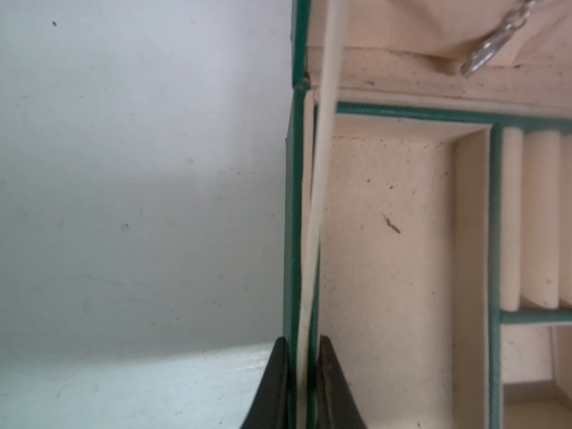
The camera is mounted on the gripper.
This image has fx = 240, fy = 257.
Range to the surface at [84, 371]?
I'd estimate 13 cm.
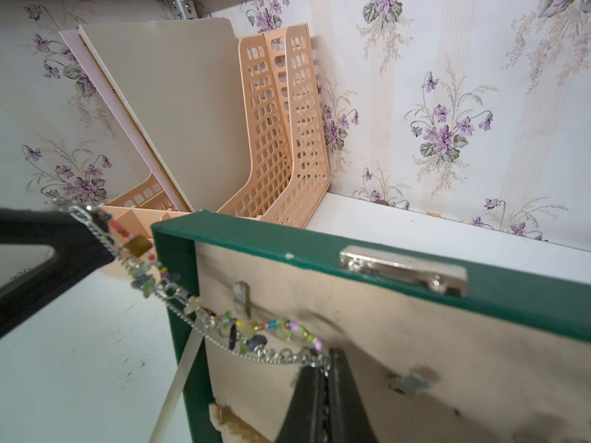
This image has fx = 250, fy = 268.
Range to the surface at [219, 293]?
I'd estimate 14 cm.
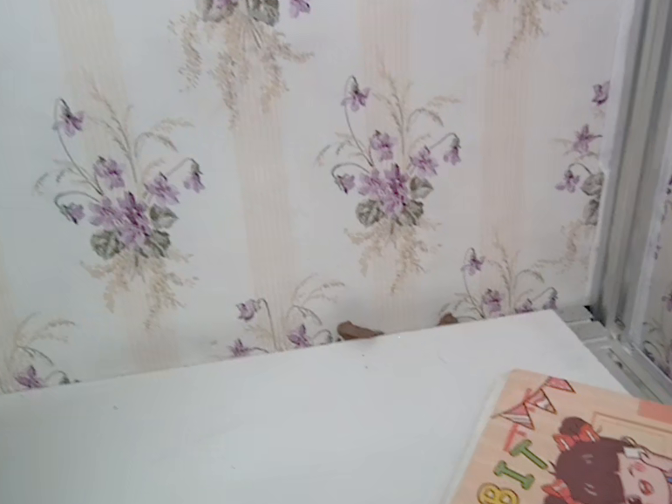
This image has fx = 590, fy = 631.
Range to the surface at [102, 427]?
I'd estimate 44 cm.
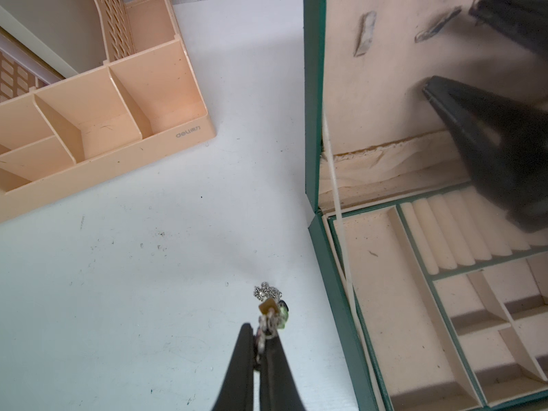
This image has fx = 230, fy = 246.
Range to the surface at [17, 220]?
I'd estimate 28 cm.
